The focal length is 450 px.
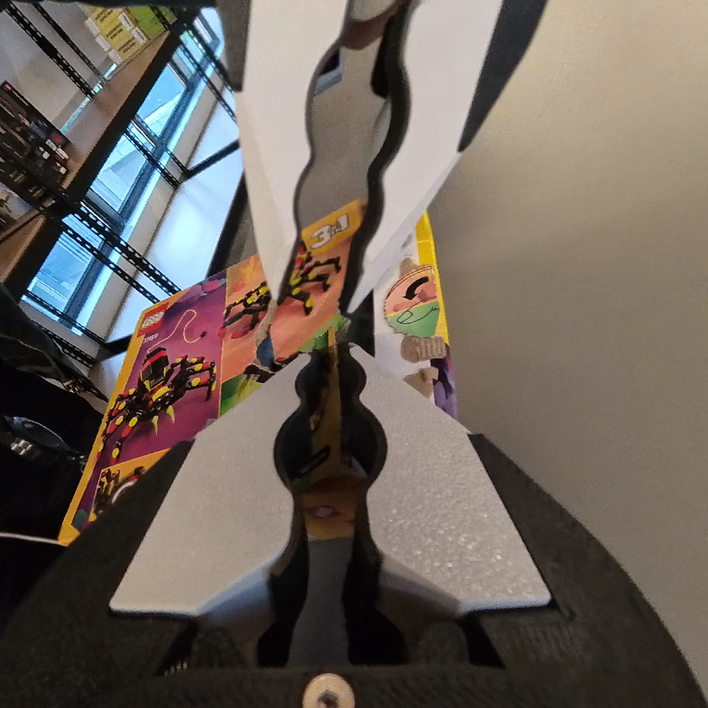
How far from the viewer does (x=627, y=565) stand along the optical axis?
0.412 ft

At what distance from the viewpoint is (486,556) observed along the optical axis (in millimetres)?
69

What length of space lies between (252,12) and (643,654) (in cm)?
16.0

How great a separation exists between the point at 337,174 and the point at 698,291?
0.247 meters

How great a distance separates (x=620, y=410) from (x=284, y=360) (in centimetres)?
12.0

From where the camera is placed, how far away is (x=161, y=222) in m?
2.572

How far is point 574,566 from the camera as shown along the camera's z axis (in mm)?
68

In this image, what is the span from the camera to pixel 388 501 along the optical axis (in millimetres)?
79

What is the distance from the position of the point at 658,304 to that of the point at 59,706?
195 millimetres

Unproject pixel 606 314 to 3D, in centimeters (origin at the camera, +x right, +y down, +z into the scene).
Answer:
(9.4, -1.3, 17.4)

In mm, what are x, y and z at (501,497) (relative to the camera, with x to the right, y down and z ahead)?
(27, 27, 80)

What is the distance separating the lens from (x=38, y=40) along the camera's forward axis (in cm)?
215.0

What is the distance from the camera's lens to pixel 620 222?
0.639ft

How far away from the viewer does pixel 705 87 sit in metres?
0.214

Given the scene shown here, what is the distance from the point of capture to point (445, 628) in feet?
0.190

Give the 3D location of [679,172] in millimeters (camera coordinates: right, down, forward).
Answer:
(131, -71, 195)
